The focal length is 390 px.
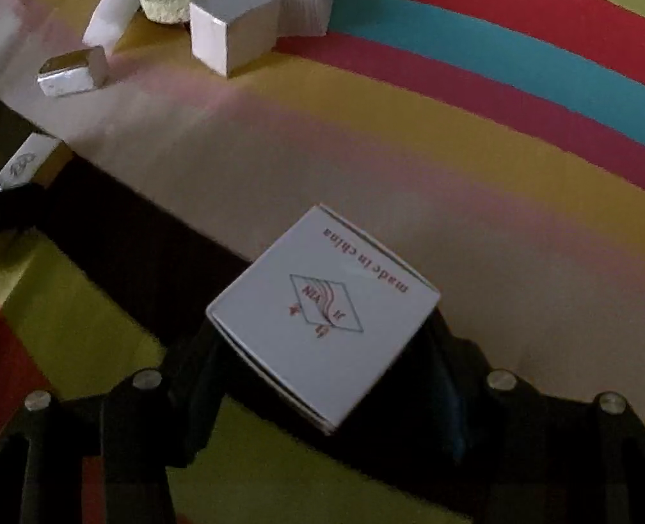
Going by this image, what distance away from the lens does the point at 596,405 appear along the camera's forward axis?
7.0cm

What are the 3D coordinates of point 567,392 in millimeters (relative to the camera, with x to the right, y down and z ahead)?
(84, 48, 113)

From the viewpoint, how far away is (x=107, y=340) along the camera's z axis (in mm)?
139

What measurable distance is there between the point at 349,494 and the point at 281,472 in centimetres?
2.3

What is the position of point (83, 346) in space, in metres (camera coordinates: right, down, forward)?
(-0.096, 0.037, 0.138)

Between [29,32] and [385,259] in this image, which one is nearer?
[385,259]

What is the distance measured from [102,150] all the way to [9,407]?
14.4 centimetres

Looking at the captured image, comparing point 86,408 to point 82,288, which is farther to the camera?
point 82,288

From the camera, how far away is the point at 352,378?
8.5 cm

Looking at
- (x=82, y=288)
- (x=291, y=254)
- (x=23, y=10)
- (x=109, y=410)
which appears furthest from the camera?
(x=23, y=10)

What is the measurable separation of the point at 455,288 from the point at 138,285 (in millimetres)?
126

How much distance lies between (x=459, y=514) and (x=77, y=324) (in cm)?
16.0

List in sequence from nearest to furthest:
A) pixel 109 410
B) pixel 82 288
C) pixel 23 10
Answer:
pixel 109 410, pixel 82 288, pixel 23 10

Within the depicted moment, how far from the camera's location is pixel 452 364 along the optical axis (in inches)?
3.51

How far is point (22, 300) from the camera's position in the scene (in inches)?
5.76

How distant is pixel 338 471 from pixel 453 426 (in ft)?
0.179

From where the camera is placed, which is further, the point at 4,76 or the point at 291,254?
the point at 4,76

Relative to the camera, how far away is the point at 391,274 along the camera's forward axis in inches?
3.84

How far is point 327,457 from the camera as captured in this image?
118mm

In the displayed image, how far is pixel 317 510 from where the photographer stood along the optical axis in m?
0.109

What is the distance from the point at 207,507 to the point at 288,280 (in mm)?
85

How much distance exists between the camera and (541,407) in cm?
7.0

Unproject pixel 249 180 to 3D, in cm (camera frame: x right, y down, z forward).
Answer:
(-3.3, -3.7, 17.5)
